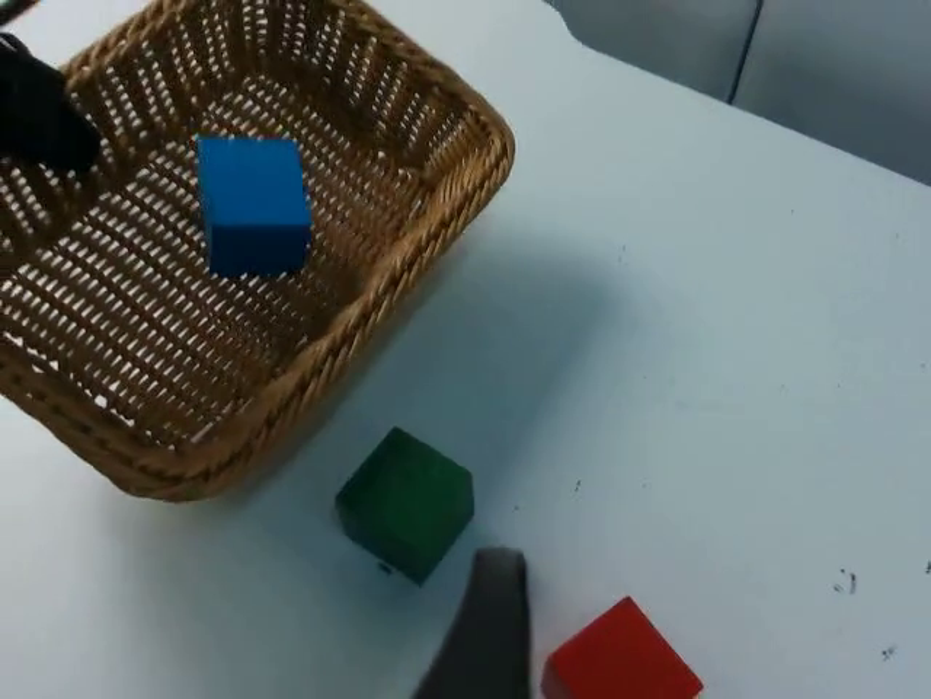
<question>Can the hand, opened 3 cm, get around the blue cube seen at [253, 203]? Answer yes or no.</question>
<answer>no</answer>
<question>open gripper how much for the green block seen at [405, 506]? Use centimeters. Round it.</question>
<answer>6 cm</answer>
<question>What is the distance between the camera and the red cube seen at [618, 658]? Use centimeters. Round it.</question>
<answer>38 cm</answer>
